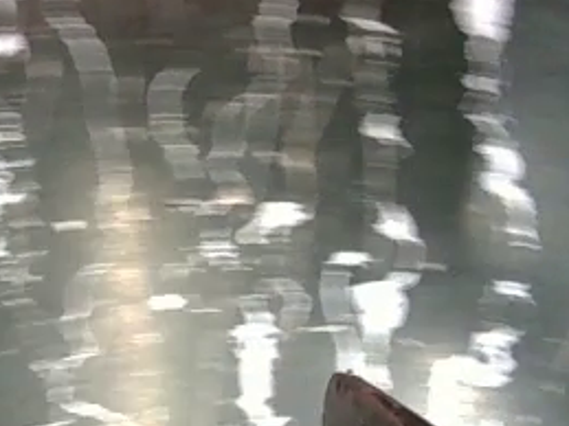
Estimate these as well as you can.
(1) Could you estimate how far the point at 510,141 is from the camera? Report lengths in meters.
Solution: 0.310 meters.
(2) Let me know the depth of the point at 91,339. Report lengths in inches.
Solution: 13.4 inches.
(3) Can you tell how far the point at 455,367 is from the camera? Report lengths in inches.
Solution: 12.7 inches.
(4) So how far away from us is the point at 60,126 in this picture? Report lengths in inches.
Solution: 13.0 inches.
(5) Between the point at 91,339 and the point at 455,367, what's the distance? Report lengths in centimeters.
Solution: 14.1 centimeters.
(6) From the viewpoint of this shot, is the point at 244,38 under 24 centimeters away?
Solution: No.
